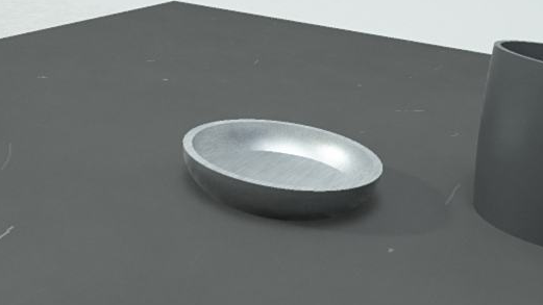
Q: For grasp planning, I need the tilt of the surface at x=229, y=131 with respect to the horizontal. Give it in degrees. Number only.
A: 78
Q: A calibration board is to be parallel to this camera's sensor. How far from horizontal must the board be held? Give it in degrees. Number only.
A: 71
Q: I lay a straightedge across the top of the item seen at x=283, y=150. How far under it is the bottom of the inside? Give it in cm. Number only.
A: 1.2
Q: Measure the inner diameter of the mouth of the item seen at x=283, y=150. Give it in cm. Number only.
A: 7.4
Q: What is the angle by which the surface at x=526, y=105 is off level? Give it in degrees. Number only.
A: 87
